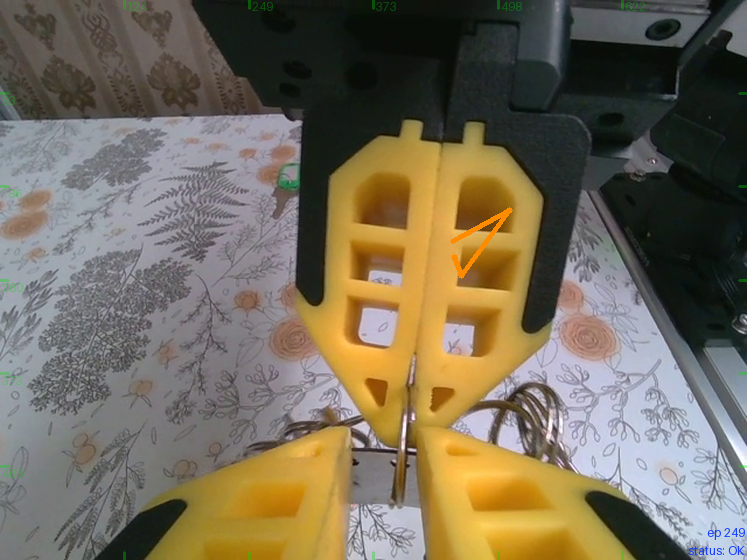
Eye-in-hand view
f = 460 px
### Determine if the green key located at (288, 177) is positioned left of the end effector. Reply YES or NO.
YES

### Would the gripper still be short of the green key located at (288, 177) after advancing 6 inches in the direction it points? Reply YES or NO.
YES

